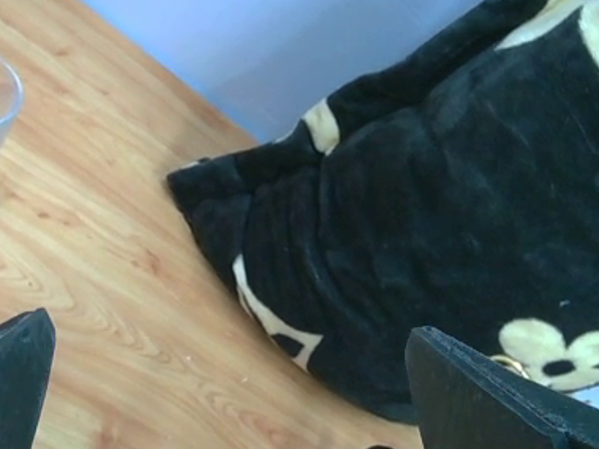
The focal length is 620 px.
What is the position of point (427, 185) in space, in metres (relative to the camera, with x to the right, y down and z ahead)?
(0.092, -0.028, 0.466)

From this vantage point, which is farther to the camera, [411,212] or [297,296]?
[297,296]

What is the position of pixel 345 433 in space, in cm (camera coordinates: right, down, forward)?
(4.8, 22.2, 65.1)

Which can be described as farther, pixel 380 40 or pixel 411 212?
pixel 380 40

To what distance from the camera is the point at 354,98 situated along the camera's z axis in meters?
0.534

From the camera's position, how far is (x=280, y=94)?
0.723 m

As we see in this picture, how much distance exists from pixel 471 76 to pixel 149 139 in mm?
345

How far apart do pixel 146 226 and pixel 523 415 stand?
0.545 meters

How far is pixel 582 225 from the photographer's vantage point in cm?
41.6

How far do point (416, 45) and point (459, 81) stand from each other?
0.185m

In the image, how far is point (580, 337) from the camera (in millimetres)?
454

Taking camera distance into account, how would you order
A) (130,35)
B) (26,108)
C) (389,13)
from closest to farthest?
(26,108) < (389,13) < (130,35)

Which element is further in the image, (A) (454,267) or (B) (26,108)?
(B) (26,108)

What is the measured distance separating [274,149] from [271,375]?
0.229 meters

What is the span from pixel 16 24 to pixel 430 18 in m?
0.415

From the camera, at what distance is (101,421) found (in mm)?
489

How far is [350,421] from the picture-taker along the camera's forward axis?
0.662 m

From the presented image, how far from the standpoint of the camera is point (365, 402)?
1.910 feet

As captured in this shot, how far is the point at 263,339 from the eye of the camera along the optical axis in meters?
0.637

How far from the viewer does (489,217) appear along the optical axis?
17.30 inches

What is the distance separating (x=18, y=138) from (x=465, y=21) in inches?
15.64

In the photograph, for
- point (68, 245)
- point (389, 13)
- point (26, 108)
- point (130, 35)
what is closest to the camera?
point (68, 245)

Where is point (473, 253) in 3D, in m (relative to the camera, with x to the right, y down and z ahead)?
(0.121, 0.021, 0.450)
